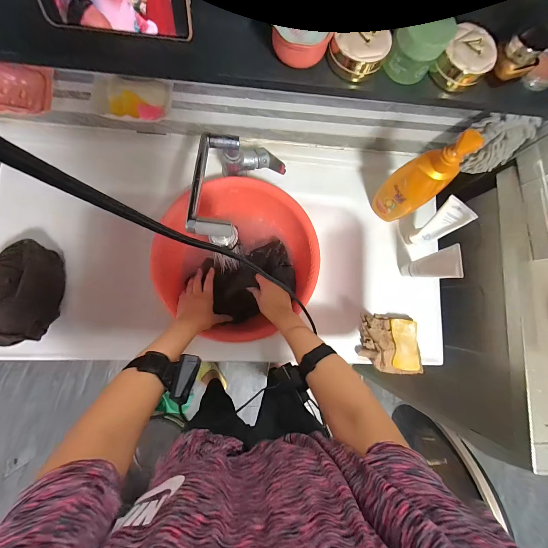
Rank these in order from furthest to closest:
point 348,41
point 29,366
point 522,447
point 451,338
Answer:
point 29,366 > point 451,338 > point 522,447 > point 348,41

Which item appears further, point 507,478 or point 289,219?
point 507,478

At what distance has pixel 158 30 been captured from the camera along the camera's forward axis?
30.6 centimetres

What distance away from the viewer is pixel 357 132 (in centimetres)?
56.0

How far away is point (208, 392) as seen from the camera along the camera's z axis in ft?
3.707

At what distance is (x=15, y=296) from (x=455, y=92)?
780 mm

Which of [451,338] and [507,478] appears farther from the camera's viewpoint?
[507,478]

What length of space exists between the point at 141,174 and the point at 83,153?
131mm

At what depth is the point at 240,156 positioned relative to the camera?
0.508 metres

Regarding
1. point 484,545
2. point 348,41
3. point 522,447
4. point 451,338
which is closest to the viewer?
point 484,545

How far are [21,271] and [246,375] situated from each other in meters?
1.069

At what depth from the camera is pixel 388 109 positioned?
0.482 meters

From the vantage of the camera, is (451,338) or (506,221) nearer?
(506,221)

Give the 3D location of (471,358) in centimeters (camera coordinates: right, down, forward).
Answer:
(48.0, 20.7, 61.9)

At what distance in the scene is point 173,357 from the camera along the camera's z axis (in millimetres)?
420

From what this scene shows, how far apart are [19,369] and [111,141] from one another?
2.573ft

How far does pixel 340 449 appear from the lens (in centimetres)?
31.3

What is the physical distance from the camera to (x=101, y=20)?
0.985 ft

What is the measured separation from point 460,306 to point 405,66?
58.2 centimetres

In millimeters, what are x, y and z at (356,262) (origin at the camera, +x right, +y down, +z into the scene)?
(209, -30, 642)

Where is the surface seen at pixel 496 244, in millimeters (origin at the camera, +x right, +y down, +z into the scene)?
(471, -62, 539)

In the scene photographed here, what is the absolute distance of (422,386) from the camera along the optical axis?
0.916 m

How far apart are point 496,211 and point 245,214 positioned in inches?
21.81
